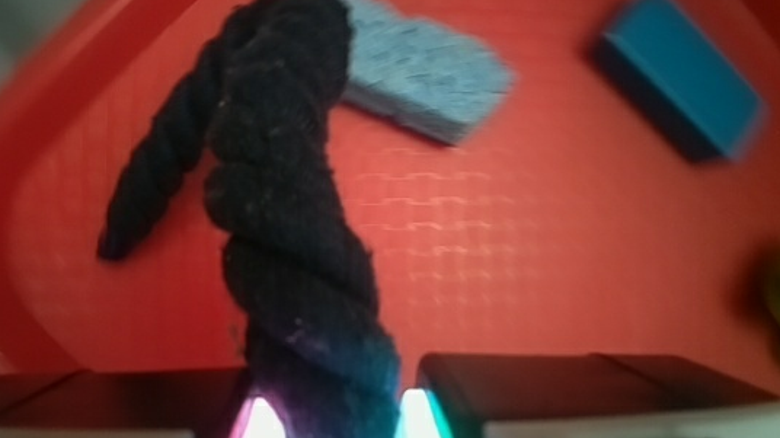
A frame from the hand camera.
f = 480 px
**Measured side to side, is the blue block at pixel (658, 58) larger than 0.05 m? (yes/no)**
No.

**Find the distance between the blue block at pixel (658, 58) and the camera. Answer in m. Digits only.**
0.15

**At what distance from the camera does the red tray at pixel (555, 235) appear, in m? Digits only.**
0.17

